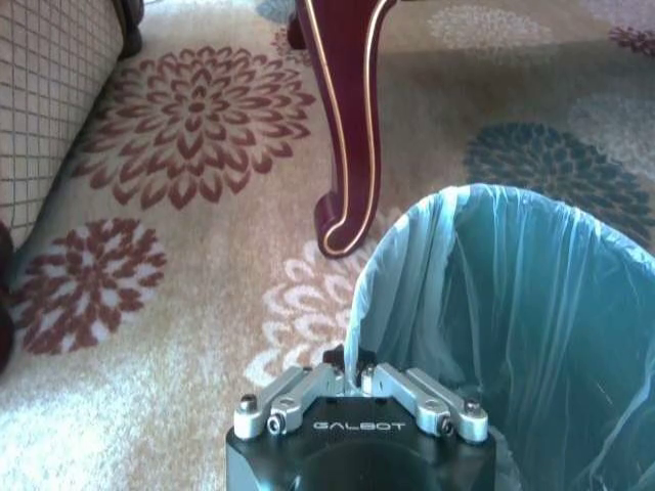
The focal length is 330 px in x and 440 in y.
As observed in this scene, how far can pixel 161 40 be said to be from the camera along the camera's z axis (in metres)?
1.067

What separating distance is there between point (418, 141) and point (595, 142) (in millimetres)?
437

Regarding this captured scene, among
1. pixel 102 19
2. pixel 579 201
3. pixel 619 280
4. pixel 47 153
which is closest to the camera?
pixel 619 280

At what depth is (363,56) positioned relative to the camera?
1.346ft

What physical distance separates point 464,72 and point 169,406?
101.2 centimetres

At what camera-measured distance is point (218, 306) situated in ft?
1.715

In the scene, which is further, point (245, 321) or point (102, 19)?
point (102, 19)

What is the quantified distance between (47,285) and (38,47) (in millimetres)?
313

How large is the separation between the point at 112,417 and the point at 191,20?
1.099 metres

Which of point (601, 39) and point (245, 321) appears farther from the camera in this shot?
point (601, 39)

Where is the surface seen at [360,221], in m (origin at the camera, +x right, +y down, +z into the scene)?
(0.047, -0.032, 0.554)

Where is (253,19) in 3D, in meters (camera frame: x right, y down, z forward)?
(-0.286, -0.612, 1.190)

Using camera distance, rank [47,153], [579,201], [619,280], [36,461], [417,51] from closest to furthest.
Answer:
[619,280] < [36,461] < [47,153] < [579,201] < [417,51]

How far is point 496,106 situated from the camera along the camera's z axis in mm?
896

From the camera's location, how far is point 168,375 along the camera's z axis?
1.494 ft

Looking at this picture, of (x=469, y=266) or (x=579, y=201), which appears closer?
(x=469, y=266)

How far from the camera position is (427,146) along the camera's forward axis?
781 millimetres

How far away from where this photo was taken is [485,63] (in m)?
1.044

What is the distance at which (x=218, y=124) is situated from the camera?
812 mm

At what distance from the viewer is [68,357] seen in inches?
18.29

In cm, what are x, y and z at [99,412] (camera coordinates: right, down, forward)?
(-30.1, 16.1, 42.4)

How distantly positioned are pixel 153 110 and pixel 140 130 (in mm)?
68

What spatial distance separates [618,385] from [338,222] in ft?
1.284
